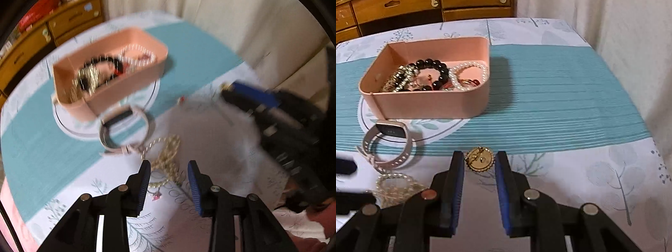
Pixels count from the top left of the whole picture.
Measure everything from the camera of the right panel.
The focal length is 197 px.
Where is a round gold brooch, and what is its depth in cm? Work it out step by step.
Location: (479, 158)
Endpoints: (479, 146), (479, 172)
Span in the image = 172 - 146 = 26 px
Physical span ≈ 1.8 cm
Distance from the camera = focal length · physical span / span in the image = 197 · 1.8 / 26 = 13.6 cm
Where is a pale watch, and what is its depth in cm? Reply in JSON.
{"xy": [390, 144], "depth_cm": 21.6}
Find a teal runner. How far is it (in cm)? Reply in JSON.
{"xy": [558, 103], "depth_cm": 24.7}
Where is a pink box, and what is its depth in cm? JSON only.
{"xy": [427, 107], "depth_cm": 22.4}
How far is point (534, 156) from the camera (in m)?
0.198
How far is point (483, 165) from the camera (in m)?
0.124
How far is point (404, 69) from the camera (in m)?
0.276
